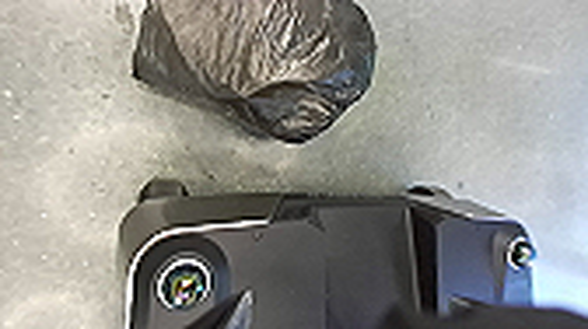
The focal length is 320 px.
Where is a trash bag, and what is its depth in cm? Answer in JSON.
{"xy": [274, 54], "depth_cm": 42.6}
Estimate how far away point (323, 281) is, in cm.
42.0
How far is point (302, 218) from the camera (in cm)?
41.9
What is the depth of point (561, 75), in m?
1.070
